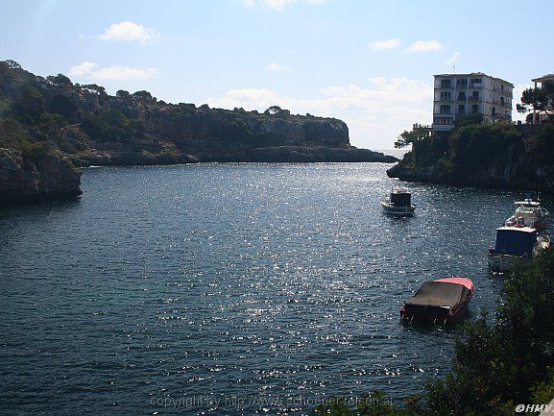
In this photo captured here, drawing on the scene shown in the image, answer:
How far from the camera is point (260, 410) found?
26.2 metres

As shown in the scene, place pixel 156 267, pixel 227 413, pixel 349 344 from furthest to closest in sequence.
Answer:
pixel 156 267, pixel 349 344, pixel 227 413

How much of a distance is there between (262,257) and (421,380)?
30.5 m

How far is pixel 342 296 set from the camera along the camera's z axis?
4425 centimetres

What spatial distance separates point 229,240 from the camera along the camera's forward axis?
68.0 meters

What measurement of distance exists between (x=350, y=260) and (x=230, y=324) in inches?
896

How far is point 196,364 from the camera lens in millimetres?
30777

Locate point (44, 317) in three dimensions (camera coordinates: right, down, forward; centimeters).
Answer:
(-1610, 759, 3769)

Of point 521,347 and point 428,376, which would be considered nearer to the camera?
point 521,347

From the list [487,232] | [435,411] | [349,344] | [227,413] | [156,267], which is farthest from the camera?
[487,232]

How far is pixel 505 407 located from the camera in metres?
18.0

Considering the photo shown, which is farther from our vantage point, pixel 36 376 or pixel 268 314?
pixel 268 314

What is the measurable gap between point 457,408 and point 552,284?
7.85m

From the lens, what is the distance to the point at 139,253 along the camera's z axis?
58.9 m

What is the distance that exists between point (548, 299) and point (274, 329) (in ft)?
59.2

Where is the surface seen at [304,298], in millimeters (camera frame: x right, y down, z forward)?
(2226, 7224, 43746)

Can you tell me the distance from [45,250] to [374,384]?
42.9 meters

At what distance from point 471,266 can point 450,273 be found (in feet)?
13.4

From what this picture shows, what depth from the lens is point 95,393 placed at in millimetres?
27334

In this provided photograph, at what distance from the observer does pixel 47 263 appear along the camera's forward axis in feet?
174

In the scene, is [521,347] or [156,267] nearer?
[521,347]

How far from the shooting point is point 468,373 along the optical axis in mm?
21759

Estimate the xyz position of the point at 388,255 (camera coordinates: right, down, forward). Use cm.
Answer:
(1225, 519, 6030)
